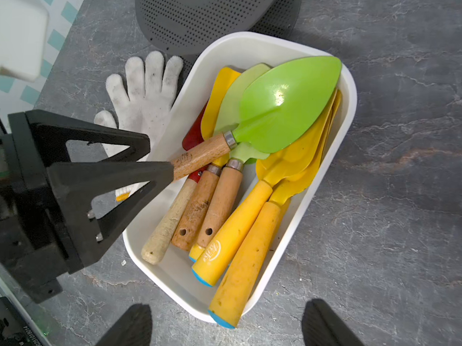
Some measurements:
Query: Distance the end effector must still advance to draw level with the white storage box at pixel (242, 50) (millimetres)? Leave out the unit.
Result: 224
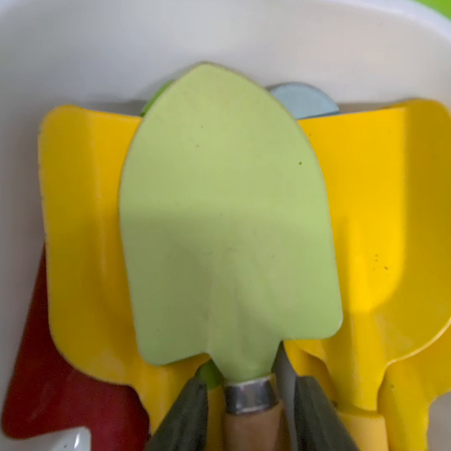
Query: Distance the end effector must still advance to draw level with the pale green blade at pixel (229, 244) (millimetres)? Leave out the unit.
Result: 18
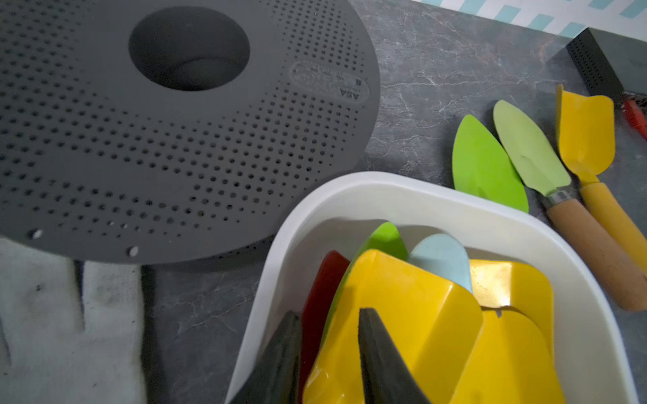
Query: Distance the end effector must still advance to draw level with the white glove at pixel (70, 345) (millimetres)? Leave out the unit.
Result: 5
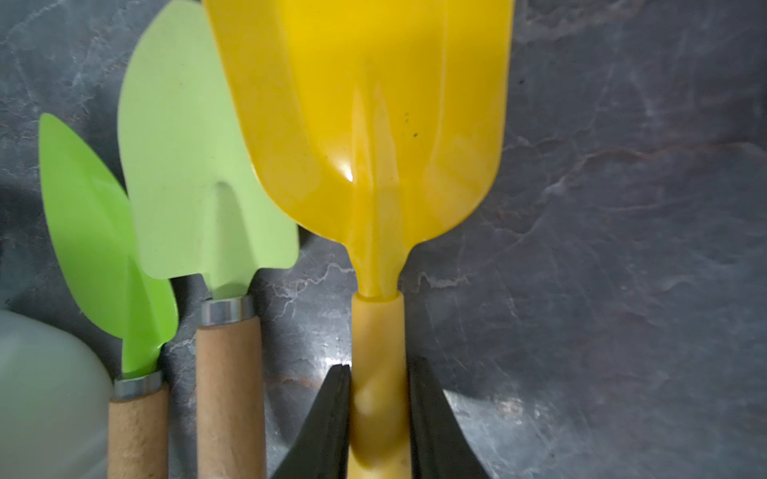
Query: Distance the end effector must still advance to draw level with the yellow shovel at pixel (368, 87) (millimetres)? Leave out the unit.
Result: 23
